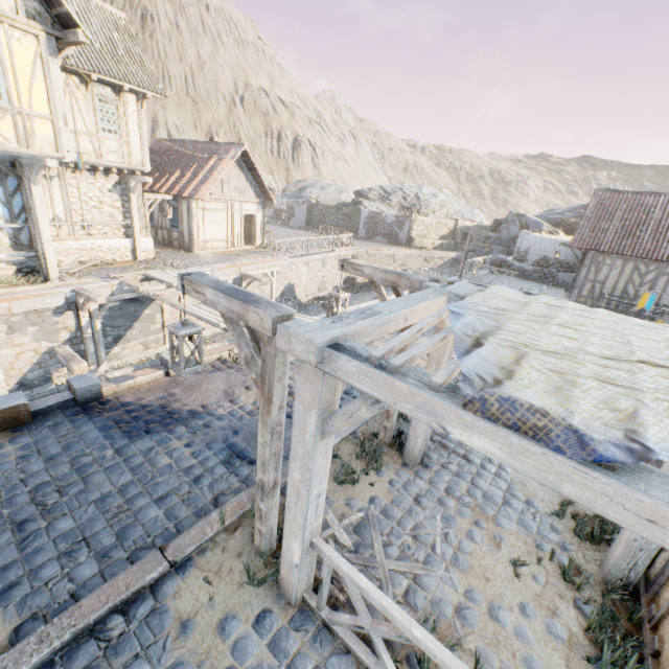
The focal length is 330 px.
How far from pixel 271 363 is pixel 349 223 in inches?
1428

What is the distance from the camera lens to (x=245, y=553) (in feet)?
12.8

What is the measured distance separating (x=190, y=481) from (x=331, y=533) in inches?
82.8

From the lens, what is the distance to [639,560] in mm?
3787

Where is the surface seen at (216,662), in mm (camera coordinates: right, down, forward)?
(-1049, 2922, 2982)

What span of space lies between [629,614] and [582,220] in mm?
19916

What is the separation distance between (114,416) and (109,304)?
819cm

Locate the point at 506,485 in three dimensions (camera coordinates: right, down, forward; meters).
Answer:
(2.76, 2.42, 5.36)

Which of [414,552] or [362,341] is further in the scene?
[414,552]

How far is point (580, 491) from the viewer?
150 cm

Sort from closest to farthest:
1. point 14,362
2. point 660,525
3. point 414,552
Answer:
1. point 660,525
2. point 414,552
3. point 14,362

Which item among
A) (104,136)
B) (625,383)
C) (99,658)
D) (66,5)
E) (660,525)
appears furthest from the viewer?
(104,136)

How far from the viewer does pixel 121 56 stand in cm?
1351

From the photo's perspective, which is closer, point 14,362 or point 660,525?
point 660,525

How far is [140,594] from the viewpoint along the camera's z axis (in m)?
3.39

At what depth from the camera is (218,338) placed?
16.8 meters

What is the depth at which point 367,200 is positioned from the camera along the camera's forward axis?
42.4 metres

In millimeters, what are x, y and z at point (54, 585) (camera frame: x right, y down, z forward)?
(-2820, 2535, 3373)

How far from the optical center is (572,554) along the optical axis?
4.02 metres

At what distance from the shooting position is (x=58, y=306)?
10.9 meters

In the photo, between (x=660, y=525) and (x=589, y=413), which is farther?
(x=589, y=413)

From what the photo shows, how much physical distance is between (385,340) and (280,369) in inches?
304

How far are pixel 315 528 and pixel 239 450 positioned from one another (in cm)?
259
